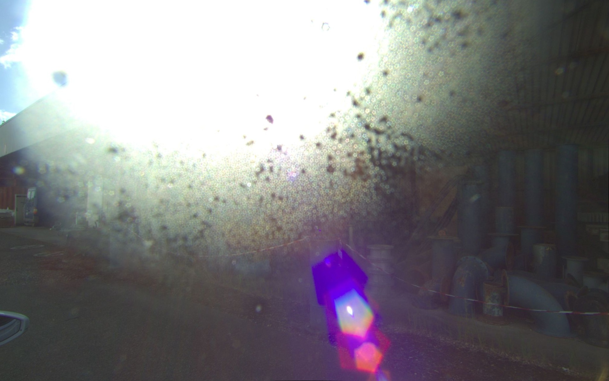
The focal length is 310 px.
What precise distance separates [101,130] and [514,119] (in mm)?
19559

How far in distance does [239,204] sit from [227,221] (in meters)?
0.68

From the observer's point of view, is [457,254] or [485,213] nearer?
[457,254]

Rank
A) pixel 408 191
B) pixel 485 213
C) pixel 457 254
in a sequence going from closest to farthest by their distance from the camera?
pixel 457 254, pixel 485 213, pixel 408 191

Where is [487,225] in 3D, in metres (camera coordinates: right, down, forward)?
(3.77, 0.57, 6.42)

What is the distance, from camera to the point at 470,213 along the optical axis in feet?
19.1

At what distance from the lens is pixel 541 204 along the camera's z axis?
19.4ft

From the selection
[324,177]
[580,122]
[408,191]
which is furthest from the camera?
[324,177]

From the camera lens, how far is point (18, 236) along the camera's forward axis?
13.0 m

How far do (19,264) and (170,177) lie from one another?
458 centimetres

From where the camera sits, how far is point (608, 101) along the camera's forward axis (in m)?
9.71

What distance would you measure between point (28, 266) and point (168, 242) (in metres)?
3.10

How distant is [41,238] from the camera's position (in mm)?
12455

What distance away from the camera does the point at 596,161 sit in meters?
13.4

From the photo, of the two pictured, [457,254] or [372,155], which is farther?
[372,155]

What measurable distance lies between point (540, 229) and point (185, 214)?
8112 mm

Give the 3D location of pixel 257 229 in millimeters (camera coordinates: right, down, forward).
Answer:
(-1106, 738, 7306)

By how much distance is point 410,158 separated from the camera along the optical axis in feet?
59.2

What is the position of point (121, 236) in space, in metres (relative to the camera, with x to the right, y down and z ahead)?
(-4.19, 0.88, 7.09)

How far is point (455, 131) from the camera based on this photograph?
13.4 meters

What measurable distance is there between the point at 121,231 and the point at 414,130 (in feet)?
38.2

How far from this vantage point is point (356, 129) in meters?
13.9

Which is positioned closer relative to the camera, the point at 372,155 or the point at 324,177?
the point at 372,155
